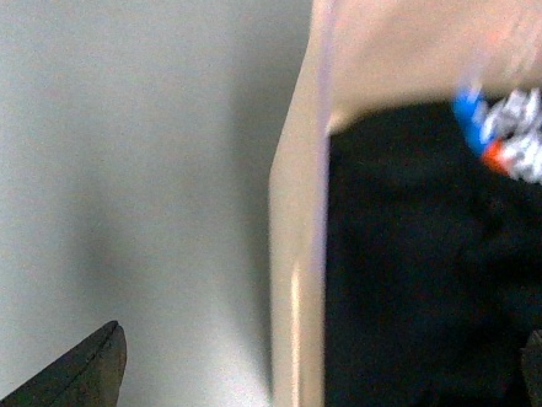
What forward advance puts the fingertips level with the garment at 455,257 in mm? Answer: 148
What direction, left or right, puts the gripper in line with the garment at 455,257? Answer: right
